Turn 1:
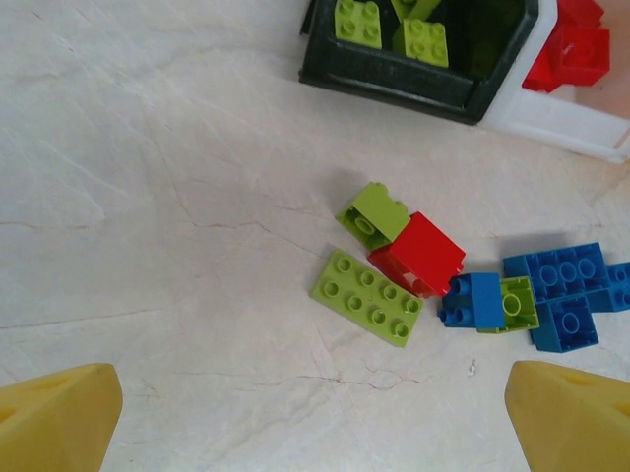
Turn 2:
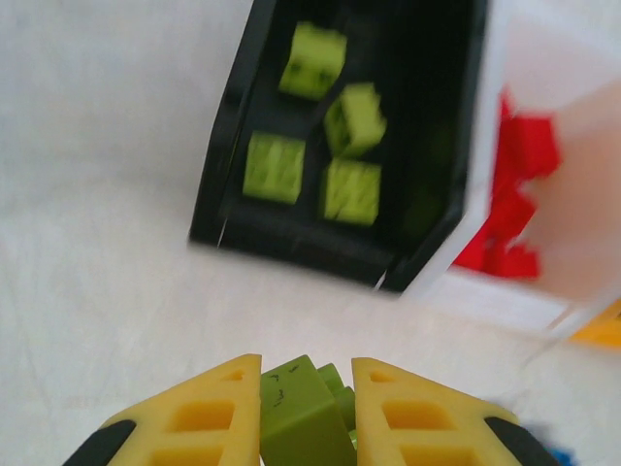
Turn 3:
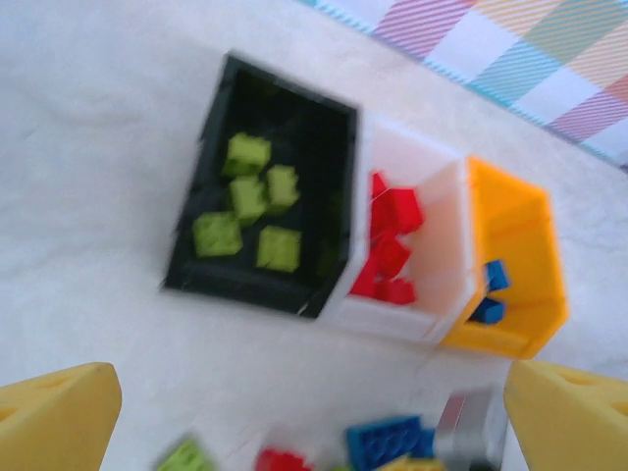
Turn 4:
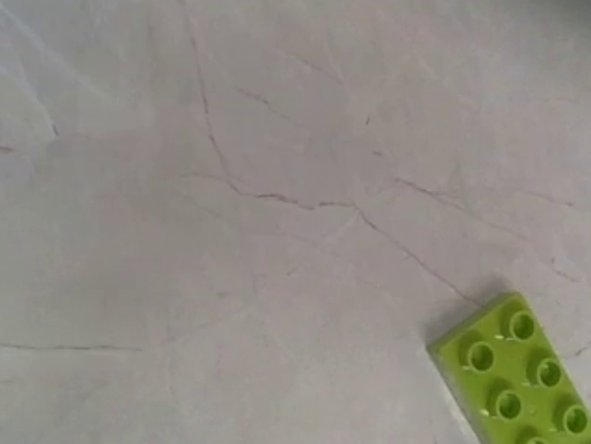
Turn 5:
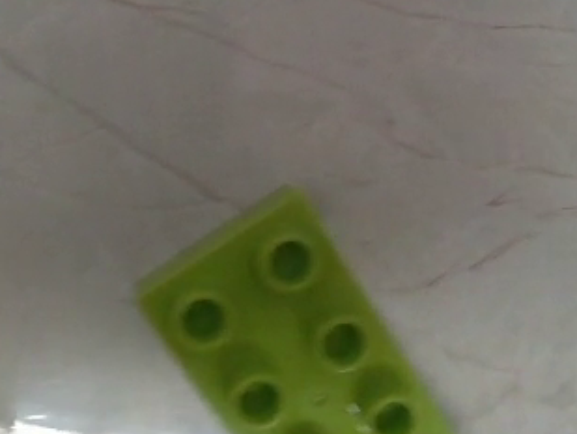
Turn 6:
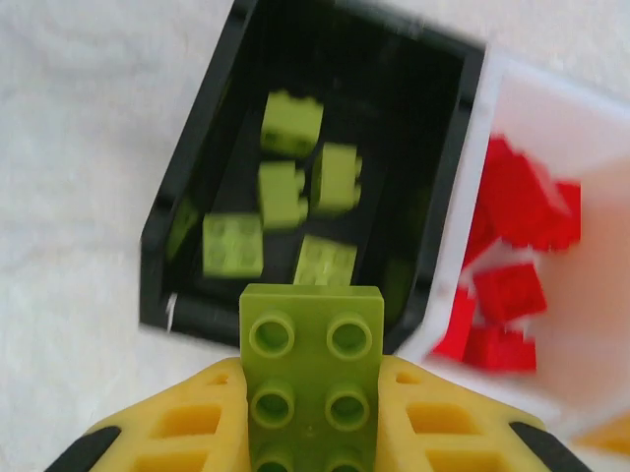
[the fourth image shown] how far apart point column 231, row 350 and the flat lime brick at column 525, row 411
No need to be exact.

It's about 86 millimetres.

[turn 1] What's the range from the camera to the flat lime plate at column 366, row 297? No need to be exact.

That's 225 millimetres.

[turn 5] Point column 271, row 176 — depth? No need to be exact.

The depth is 125 millimetres.

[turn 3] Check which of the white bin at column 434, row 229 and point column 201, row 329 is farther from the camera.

the white bin at column 434, row 229

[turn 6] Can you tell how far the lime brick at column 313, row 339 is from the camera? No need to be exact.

Somewhere near 82 millimetres.

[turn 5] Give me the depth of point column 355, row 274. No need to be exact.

It's 131 millimetres away.

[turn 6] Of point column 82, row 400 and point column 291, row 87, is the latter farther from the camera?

Yes.

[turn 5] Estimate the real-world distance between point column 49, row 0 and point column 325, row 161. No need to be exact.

52 millimetres or so.

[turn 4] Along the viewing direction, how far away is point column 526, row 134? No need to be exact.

Roughly 229 millimetres.

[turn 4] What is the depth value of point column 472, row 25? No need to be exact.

It's roughly 228 millimetres from the lens.

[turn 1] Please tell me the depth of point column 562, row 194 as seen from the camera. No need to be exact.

I'd estimate 290 millimetres.

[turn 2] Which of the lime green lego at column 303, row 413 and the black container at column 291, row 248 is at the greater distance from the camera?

The black container is further.

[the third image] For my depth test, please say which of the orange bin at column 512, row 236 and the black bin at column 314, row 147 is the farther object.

The orange bin lies farther out.

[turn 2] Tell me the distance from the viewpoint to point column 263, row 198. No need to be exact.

It's roughly 223 millimetres from the lens.

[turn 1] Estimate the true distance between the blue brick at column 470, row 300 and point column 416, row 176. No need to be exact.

Straight line: 90 millimetres.

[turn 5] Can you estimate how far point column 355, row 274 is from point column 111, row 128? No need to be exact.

Around 49 millimetres, point to point.

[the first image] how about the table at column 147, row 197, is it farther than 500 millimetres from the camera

No.

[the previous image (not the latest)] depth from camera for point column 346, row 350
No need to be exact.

About 121 millimetres from the camera.

